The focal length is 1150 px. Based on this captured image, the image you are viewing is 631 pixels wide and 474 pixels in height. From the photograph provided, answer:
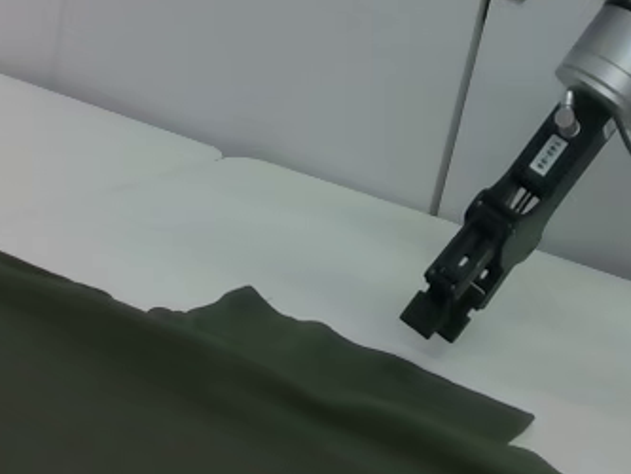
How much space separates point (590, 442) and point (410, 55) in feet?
1.253

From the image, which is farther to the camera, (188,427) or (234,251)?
(234,251)

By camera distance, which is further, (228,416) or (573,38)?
(573,38)

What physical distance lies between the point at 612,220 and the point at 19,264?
441 mm

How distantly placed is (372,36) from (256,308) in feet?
1.040

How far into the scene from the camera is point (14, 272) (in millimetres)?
610

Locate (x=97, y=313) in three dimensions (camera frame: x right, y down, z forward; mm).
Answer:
(-109, 38, 582)

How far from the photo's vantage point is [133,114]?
3.214ft

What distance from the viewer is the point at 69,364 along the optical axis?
53.7cm

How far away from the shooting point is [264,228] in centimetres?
78.2

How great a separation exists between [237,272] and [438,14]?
282mm

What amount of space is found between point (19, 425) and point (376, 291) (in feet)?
0.943

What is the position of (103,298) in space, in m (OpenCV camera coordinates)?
(-0.109, 0.031, 0.595)

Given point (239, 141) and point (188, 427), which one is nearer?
point (188, 427)

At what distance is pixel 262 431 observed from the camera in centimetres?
51.4

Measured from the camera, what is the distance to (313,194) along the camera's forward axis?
88.1 cm

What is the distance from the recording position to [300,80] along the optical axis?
2.991 feet

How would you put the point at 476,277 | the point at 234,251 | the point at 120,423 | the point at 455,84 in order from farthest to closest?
the point at 455,84
the point at 234,251
the point at 476,277
the point at 120,423

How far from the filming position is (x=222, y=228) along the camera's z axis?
2.503ft

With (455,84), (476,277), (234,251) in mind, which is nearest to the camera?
(476,277)

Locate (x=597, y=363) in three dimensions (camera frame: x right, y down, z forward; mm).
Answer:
(165, 74, 682)

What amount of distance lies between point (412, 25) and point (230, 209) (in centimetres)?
20.2

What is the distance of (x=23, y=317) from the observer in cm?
57.3
